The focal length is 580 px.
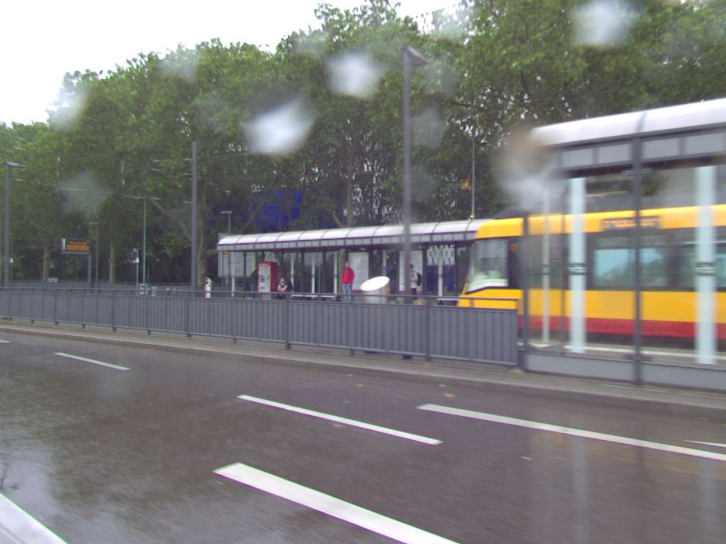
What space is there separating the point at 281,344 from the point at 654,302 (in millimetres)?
8071

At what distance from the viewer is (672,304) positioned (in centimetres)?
1217

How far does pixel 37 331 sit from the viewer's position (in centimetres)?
1516

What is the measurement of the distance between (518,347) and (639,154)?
2672 millimetres

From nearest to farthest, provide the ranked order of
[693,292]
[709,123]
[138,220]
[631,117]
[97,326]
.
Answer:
[709,123], [631,117], [693,292], [97,326], [138,220]

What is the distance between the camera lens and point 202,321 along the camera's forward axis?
11.4 meters

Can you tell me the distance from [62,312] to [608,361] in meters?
13.1

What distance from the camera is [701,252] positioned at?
612 cm

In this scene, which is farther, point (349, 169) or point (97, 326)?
point (349, 169)

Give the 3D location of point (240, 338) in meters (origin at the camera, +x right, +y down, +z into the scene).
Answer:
(-2.23, 1.18, 10.78)

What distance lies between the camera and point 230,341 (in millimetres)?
11345

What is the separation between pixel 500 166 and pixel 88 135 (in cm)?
2836

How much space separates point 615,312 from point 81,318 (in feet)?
41.4

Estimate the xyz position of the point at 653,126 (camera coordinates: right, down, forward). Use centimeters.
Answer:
(334, -163, 652)

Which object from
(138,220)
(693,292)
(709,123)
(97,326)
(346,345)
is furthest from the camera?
(138,220)

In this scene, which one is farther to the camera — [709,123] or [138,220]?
[138,220]

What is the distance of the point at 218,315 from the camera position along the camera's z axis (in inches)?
439

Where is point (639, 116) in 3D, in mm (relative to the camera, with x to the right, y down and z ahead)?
(3316, -1807, 6814)

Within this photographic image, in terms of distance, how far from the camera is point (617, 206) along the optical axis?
13065 millimetres

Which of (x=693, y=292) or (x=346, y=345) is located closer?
(x=346, y=345)

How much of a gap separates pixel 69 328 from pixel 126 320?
3117mm

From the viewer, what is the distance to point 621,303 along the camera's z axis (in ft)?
42.0

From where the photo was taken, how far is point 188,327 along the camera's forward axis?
38.4ft
